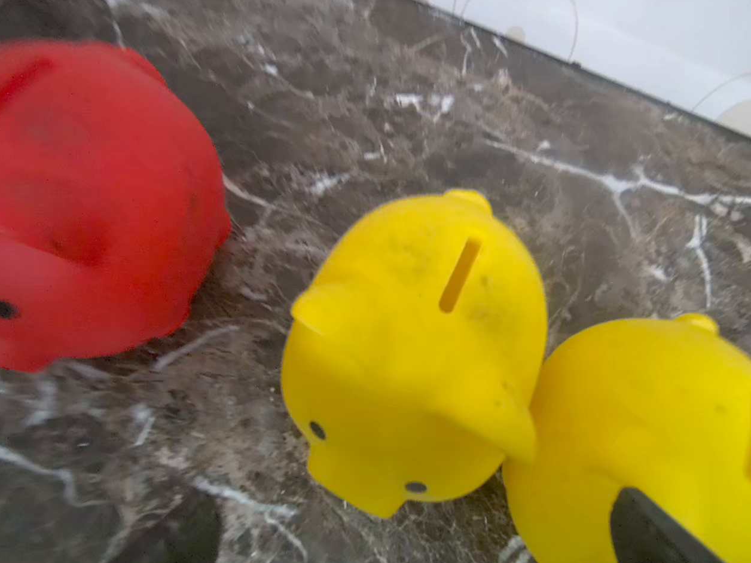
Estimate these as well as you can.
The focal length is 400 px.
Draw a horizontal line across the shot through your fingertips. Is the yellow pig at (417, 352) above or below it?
In the shot, the yellow pig at (417, 352) is above the fingertips.
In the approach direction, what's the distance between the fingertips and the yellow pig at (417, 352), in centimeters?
That'd be 3.6 cm.
